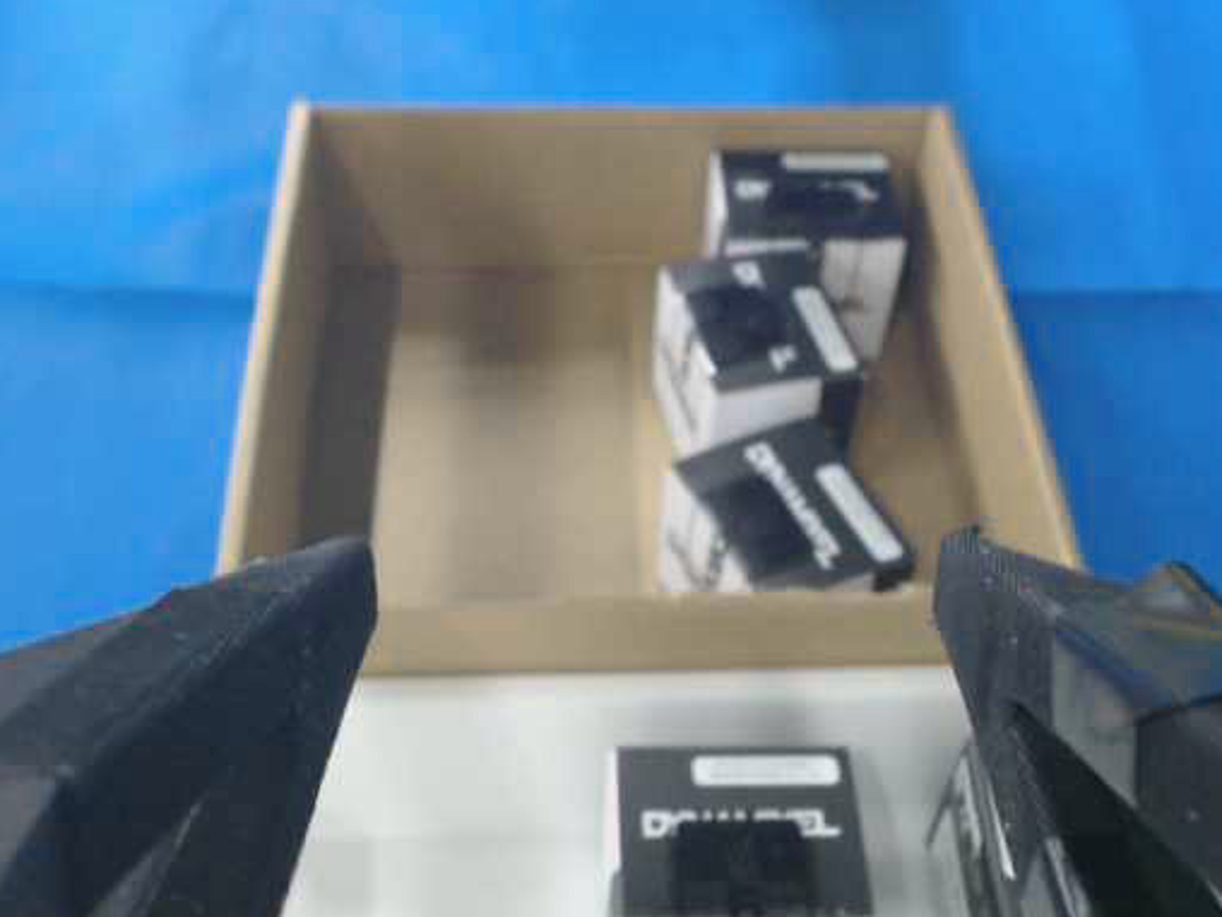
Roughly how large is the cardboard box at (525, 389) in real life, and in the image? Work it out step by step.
True span ≈ 22.1 cm
Edges: (244, 388), (1031, 391)
Apparent span = √((1031 - 244)² + (391 - 388)²) = 787 px
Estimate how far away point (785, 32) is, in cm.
66.5
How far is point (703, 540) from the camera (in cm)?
43.3
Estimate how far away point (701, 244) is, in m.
0.559
